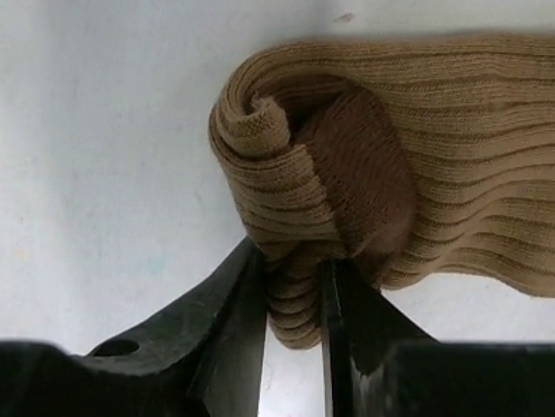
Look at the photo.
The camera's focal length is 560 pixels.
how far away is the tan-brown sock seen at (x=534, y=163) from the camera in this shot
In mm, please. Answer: 124 millimeters.
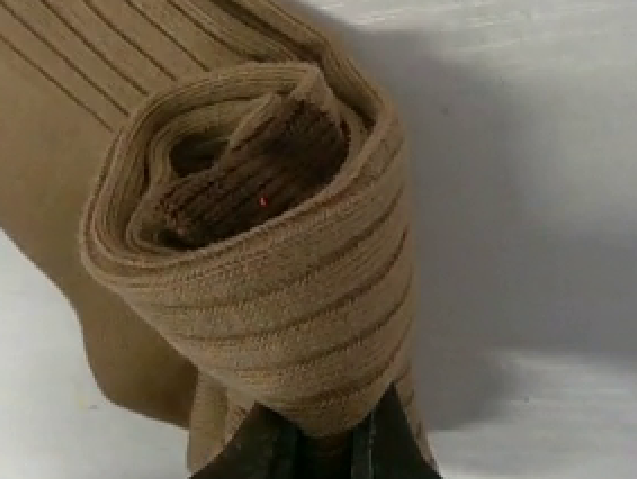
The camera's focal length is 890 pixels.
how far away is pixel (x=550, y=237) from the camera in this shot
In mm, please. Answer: 141 millimeters.
